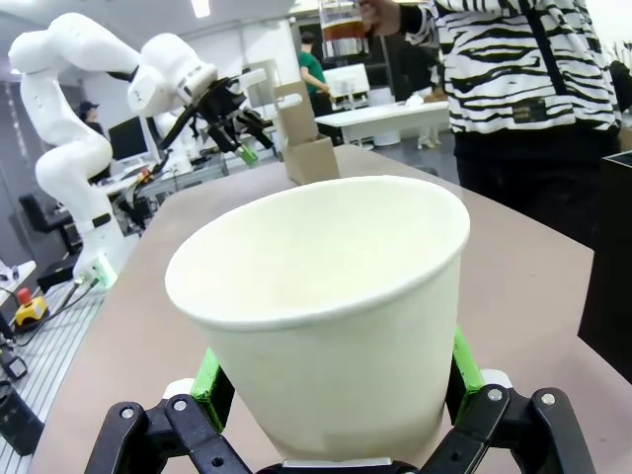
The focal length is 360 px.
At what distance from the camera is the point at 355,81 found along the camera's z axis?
4921 mm

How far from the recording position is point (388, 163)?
0.802 m

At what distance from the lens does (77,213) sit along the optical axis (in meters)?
0.772

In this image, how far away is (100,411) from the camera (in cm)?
26.1

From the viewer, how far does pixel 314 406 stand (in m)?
0.080

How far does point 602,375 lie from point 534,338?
6.8cm

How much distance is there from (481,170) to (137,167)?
9.977 ft

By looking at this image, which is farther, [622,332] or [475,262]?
[475,262]

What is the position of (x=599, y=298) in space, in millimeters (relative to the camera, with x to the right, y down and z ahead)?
(199, 38, 195)

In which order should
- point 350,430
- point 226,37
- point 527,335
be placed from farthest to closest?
1. point 226,37
2. point 527,335
3. point 350,430

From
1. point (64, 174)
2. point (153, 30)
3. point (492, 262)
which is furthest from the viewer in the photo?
point (153, 30)

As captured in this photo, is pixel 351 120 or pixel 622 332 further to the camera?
pixel 351 120

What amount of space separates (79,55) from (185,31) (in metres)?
5.781

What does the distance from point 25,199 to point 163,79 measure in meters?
2.714

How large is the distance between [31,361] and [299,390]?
2.787 feet

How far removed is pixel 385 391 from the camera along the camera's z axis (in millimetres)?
80

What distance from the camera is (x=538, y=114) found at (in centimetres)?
42.3

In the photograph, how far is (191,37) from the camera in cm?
536.8

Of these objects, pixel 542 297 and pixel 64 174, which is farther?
pixel 64 174

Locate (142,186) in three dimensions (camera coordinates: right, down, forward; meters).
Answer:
(-1.178, -0.398, 2.230)

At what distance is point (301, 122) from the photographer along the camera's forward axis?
0.787 metres

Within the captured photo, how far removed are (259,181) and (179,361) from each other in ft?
2.194

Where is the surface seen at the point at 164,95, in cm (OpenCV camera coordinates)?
(-30.4, -29.9, 63.4)
